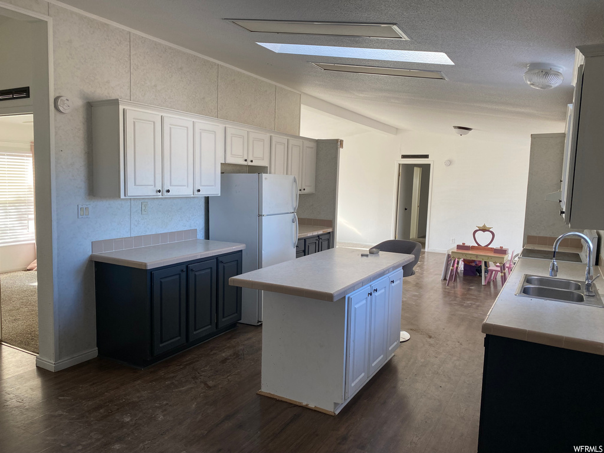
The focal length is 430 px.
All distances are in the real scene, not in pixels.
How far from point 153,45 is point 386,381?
137 inches

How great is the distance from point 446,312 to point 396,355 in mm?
1594

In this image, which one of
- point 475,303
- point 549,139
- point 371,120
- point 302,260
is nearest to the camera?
point 302,260

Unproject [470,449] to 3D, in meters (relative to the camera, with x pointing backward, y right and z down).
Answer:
(-2.46, 0.96, 1.26)

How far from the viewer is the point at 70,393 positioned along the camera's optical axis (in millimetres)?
2961

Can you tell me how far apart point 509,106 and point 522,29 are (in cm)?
241

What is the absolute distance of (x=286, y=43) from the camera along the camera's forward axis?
11.0 ft

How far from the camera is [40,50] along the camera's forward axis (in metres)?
3.14

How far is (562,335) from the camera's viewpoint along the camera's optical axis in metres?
1.90

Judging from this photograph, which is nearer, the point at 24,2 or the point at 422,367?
the point at 24,2

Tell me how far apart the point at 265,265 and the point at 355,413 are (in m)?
1.99

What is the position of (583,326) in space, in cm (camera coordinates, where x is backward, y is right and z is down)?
(-203, 131, 47)

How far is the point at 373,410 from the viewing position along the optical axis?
113 inches

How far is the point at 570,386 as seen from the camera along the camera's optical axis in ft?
6.32

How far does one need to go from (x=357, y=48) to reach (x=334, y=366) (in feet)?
7.43

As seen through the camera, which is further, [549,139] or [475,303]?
[475,303]

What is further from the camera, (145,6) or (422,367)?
(422,367)

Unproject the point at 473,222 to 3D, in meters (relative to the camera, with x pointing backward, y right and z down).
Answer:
(-9.20, 3.64, -0.08)

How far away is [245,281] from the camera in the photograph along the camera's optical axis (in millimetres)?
2699

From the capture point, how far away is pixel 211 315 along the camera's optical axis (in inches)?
155

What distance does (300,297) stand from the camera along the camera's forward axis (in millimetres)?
2830

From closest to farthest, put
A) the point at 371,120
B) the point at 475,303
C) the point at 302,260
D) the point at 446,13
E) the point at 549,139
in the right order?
the point at 446,13 < the point at 302,260 < the point at 549,139 < the point at 475,303 < the point at 371,120

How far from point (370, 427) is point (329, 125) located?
6.95 m
